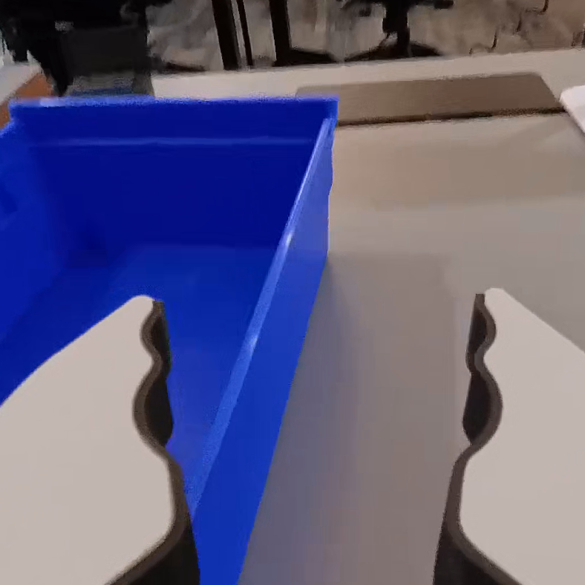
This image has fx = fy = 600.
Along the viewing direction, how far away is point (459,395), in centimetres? That's 29.5 centimetres.
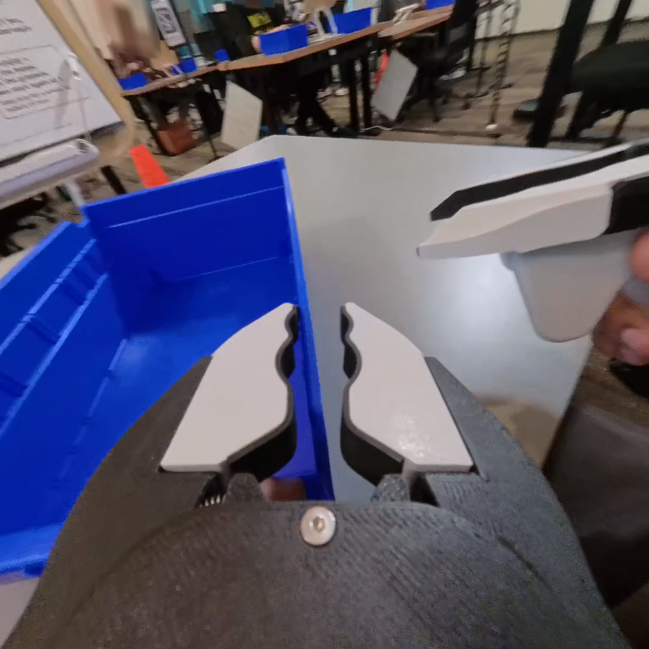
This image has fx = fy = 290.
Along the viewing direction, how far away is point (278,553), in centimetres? That's 4.6 centimetres.
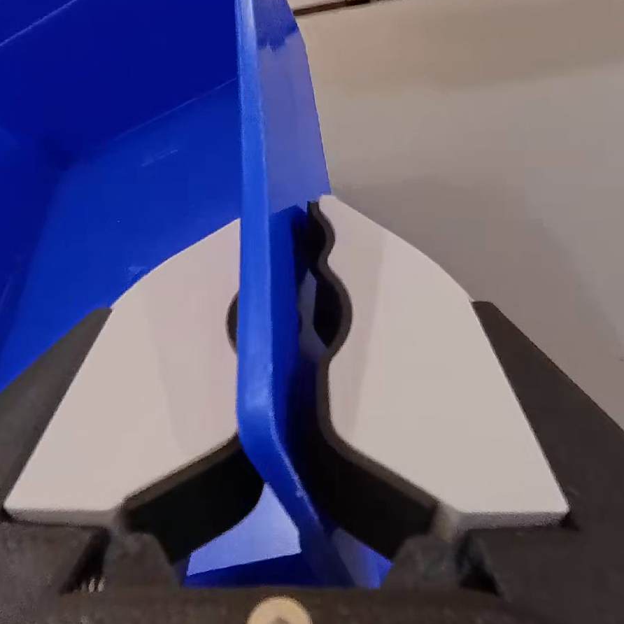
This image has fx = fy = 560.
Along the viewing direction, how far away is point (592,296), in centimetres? That's 28.3 centimetres.
